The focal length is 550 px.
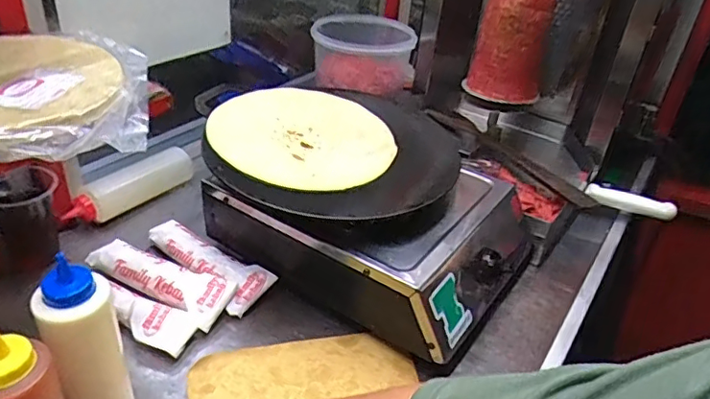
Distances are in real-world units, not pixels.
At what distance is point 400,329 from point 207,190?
1.028 ft

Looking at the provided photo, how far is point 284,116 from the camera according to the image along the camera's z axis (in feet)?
2.528

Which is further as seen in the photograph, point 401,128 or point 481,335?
point 401,128

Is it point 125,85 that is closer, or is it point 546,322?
point 125,85

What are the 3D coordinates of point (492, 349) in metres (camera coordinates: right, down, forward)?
(0.171, 0.186, 0.680)

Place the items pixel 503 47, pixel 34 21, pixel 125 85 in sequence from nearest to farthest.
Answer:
1. pixel 125 85
2. pixel 34 21
3. pixel 503 47

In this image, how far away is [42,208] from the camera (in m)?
0.697

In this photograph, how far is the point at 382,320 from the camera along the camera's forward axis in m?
0.639

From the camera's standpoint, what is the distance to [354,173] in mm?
702

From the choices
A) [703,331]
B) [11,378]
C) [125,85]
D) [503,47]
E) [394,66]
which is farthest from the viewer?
[703,331]

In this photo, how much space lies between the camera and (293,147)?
73.2 cm

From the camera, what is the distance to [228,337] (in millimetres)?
653

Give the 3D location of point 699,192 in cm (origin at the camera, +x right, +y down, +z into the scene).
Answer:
(68.3, -1.4, 108.4)

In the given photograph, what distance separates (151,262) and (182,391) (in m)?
0.189

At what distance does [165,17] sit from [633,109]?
0.878 metres

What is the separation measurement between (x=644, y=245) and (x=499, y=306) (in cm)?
57.9

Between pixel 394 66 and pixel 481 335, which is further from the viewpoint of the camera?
pixel 394 66

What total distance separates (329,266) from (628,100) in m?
0.738

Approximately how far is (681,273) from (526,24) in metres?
0.673

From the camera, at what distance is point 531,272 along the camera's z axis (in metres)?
0.793

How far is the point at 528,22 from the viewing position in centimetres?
86.1

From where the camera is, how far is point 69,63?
1.694 feet

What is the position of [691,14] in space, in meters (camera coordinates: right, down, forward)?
(0.682, -0.375, 1.111)
